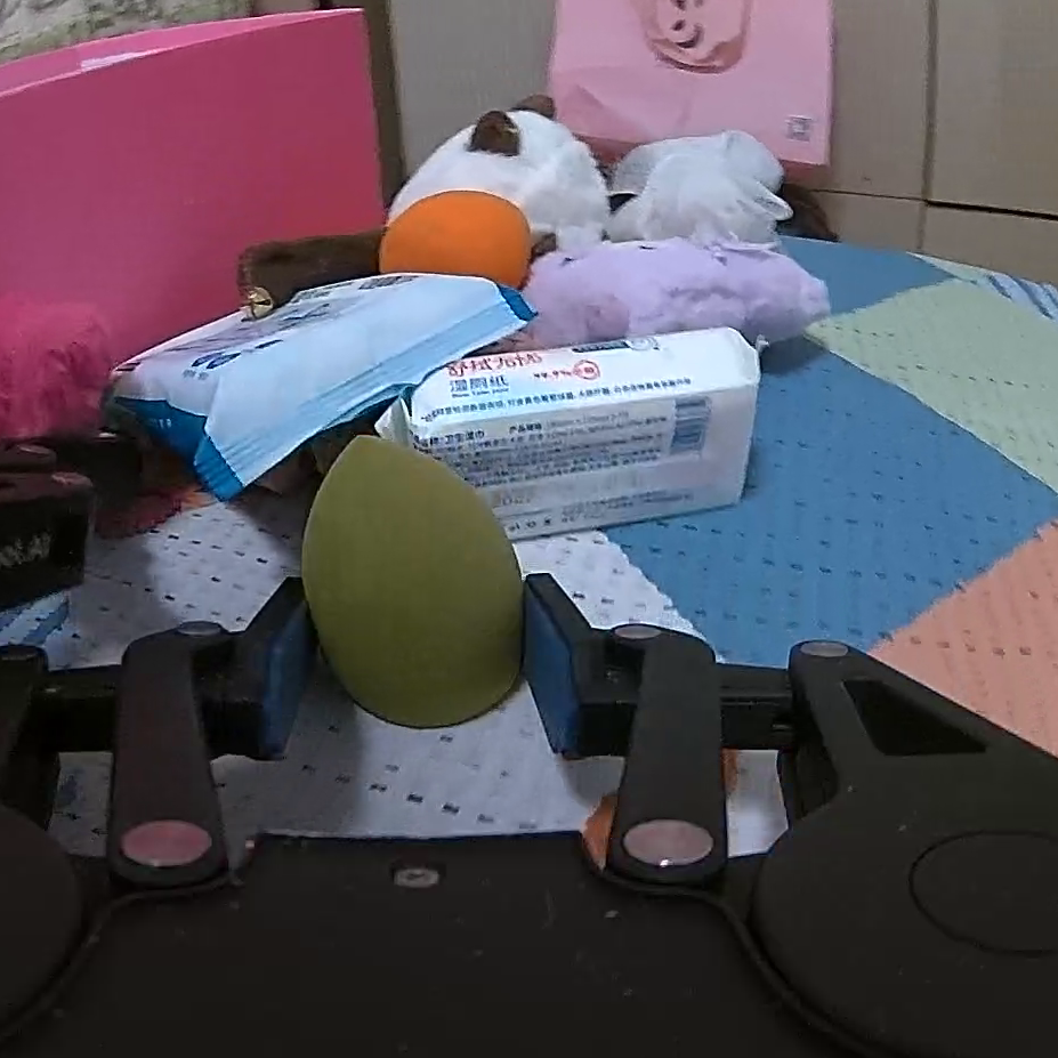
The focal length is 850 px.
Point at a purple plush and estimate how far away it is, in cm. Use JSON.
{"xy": [608, 291], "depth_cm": 21.0}
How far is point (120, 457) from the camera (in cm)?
18.5
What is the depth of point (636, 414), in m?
0.18
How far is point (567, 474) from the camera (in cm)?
18.3
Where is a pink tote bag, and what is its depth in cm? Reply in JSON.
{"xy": [671, 39], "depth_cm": 85.0}
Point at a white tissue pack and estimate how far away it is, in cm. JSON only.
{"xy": [608, 430], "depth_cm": 17.7}
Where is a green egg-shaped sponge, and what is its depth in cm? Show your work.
Pixel: (412, 580)
Edges: (304, 581), (521, 581)
Span in the image = 521 - 304 = 217 px
Physical span ≈ 3.5 cm
Depth = focal length · physical span / span in the image = 850 · 3.5 / 217 = 13.7 cm
